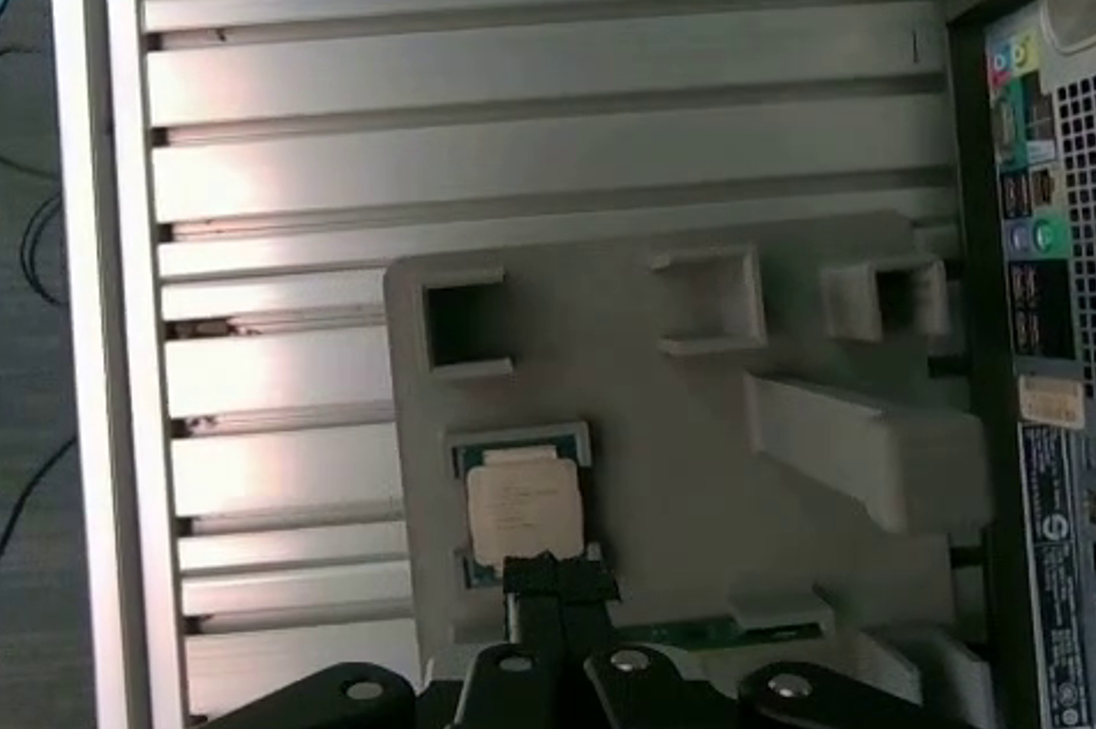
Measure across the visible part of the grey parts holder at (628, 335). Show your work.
Actual size ≈ 15.3 cm
Edge pixels: (650, 241), (685, 620)
Size in pixels = √((685 − 650)² + (620 − 241)²) = 381 px
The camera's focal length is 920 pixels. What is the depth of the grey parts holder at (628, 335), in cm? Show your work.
Depth = focal length × actual size / size in pixels = 920 × 15.3 / 381 = 36.9 cm
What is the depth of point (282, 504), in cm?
36.9
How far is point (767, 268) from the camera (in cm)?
37.1
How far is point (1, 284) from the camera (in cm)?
117.9
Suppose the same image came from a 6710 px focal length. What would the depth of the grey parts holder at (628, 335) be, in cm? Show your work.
Depth = focal length × actual size / size in pixels = 6710 × 15.3 / 381 = 269.5 cm
